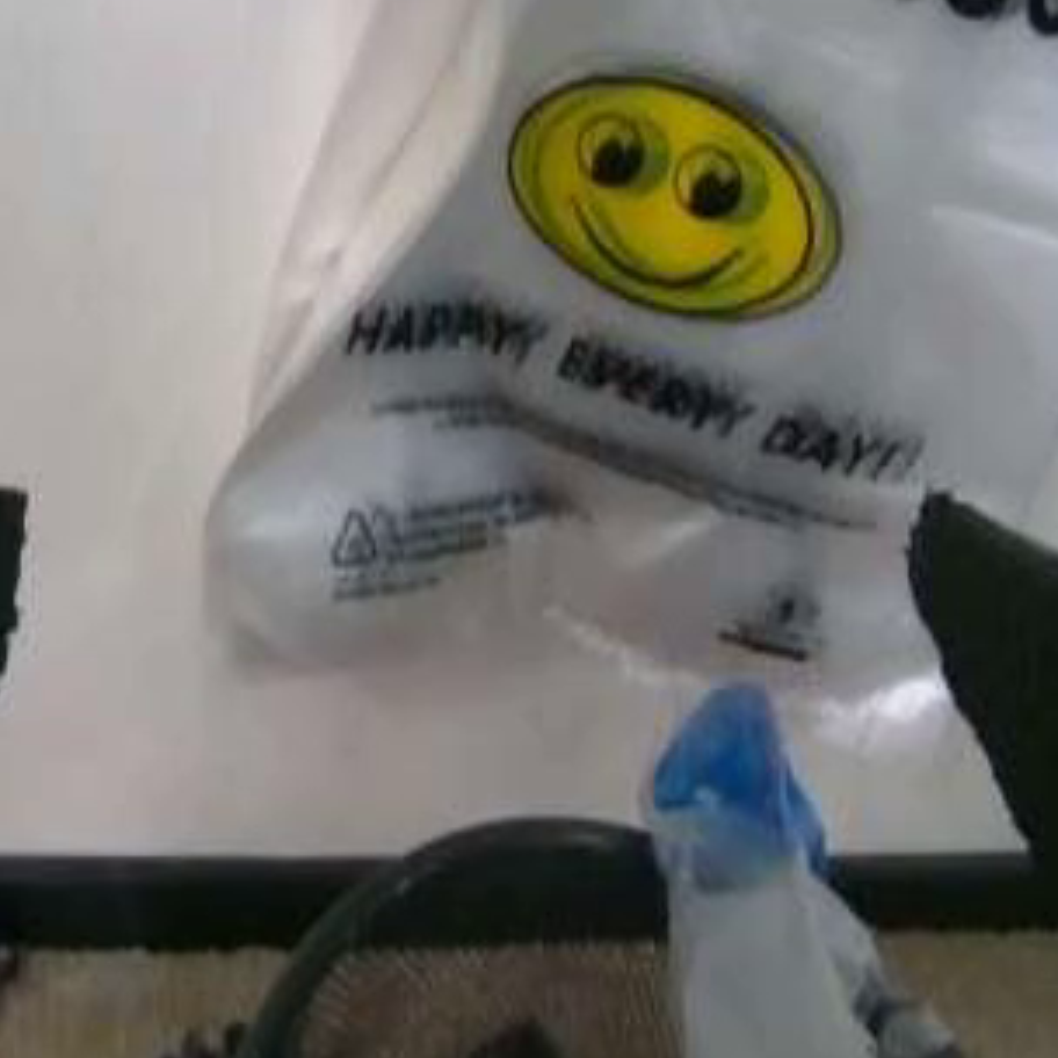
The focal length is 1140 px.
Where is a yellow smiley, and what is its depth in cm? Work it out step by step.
Pixel: (649, 182)
Edge pixels: (522, 123), (827, 275)
Span in the image = √((827 - 522)² + (275 - 123)²) = 341 px
True span ≈ 11.6 cm
Distance = focal length × true span / span in the image = 1140 × 11.6 / 341 = 38.8 cm
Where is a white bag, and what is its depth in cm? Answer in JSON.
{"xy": [736, 182], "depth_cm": 39.7}
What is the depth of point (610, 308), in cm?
42.3
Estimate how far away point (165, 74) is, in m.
0.383
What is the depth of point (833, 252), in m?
0.400
